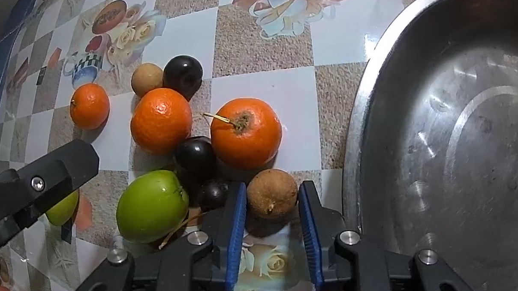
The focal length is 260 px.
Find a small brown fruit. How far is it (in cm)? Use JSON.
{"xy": [271, 191], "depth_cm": 12.4}
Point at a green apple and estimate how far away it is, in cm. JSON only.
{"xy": [152, 206], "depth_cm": 12.2}
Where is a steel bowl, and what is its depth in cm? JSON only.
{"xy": [479, 156], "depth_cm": 11.6}
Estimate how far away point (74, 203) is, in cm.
16.3
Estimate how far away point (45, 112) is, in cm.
21.8
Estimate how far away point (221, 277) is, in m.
0.07
